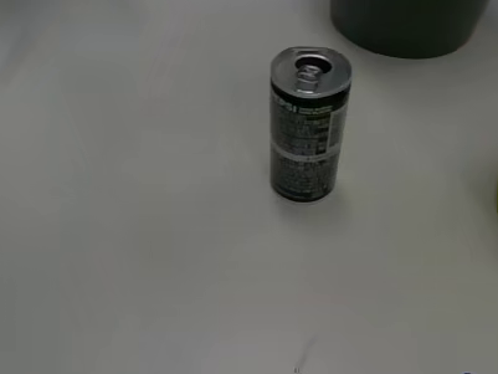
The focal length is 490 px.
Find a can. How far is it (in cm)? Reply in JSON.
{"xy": [308, 98], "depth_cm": 29.2}
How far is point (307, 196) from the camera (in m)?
0.367
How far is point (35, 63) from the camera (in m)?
0.443
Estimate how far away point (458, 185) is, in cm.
39.0
